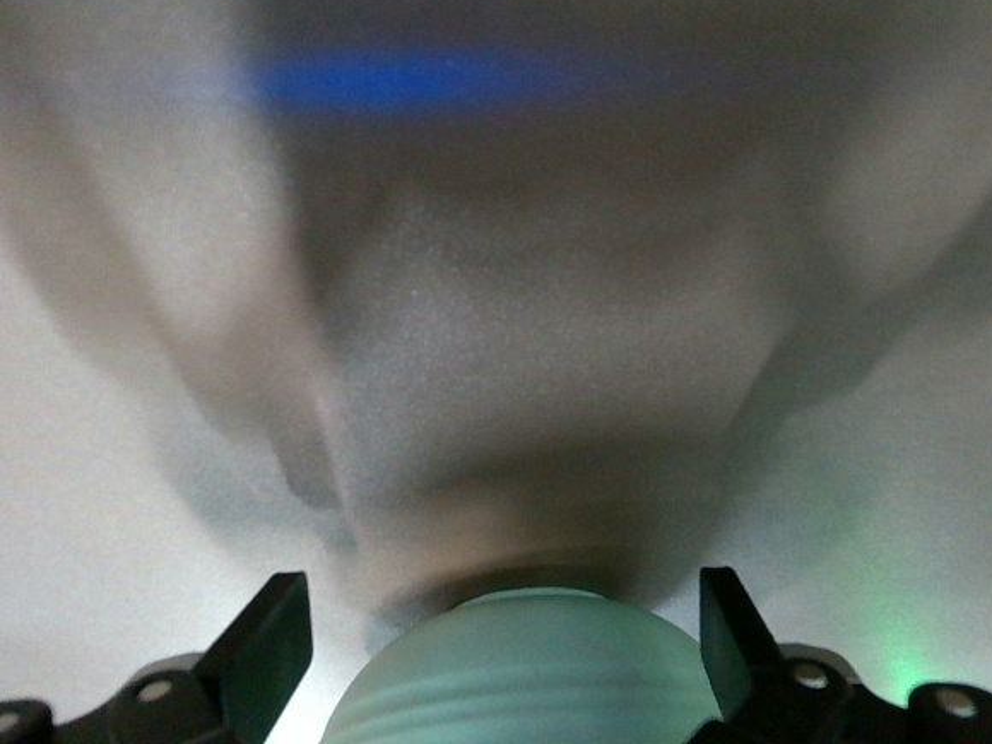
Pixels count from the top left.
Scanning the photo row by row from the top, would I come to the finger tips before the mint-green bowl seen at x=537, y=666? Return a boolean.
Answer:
true
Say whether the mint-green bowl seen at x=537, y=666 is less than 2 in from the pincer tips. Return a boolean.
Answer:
true
